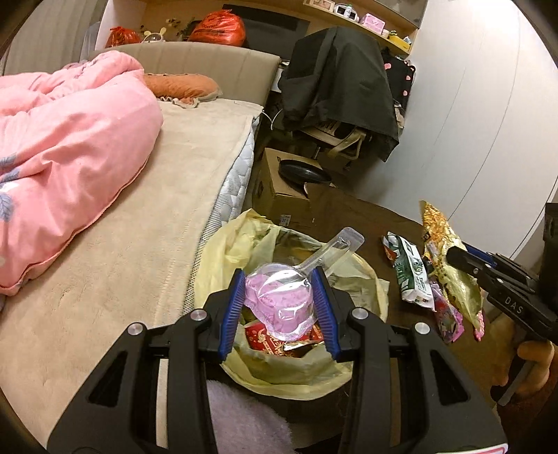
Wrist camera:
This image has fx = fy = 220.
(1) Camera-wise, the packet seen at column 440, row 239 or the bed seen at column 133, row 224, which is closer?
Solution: the packet
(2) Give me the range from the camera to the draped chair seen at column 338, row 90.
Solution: about 83.8 centimeters
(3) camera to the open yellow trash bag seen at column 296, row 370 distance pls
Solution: about 18.4 centimeters
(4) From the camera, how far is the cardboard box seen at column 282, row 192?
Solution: about 81.2 centimeters
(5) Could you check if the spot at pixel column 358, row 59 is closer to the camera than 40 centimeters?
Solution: no
